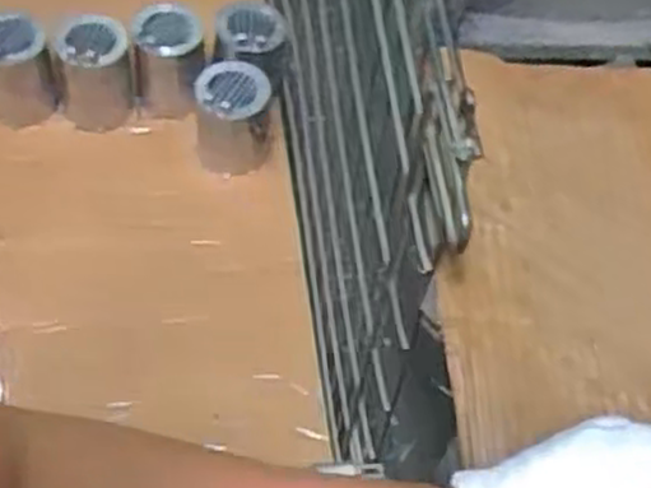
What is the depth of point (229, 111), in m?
1.140
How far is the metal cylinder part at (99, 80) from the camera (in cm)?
121.7
